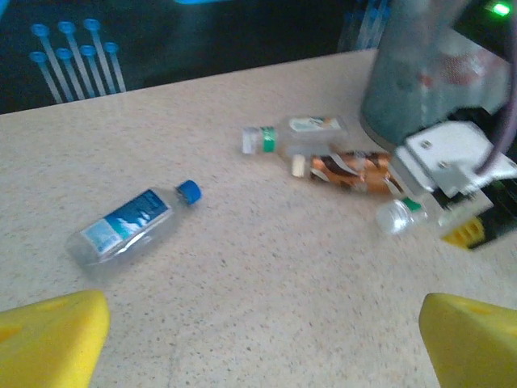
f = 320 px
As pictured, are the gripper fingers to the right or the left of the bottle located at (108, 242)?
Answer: right
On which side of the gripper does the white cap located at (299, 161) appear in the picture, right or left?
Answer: right
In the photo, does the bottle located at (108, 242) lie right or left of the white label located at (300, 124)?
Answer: left
